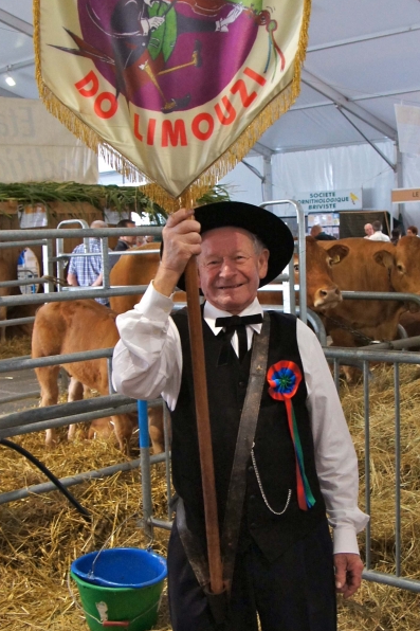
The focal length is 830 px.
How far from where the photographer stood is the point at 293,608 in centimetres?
224

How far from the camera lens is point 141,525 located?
4.40 metres

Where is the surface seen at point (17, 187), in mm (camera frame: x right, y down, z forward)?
(-2731, -1812, 12052)

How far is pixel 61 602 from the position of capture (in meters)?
3.81

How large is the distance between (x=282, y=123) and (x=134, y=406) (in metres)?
20.9

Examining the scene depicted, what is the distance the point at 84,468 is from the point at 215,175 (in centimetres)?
338

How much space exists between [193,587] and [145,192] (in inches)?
42.4

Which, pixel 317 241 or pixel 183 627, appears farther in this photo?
pixel 317 241

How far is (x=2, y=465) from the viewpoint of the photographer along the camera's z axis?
5.47 meters

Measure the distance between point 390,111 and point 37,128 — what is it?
12.1 m

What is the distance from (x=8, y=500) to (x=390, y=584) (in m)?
1.88

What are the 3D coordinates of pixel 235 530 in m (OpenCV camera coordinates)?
(0.07, 0.58, 2.22)

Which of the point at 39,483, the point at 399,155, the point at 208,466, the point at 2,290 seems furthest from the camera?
the point at 399,155

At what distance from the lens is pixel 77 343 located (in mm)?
5620

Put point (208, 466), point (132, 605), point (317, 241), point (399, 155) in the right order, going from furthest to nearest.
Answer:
point (399, 155)
point (317, 241)
point (132, 605)
point (208, 466)

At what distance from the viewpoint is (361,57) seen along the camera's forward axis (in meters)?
18.9

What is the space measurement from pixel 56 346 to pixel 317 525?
3878 millimetres

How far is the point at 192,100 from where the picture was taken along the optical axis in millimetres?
2190

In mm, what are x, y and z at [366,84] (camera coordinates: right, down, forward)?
(3889, -5733, 20608)

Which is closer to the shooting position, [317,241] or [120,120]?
[120,120]

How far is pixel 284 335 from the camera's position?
7.60ft

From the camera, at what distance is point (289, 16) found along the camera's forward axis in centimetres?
224
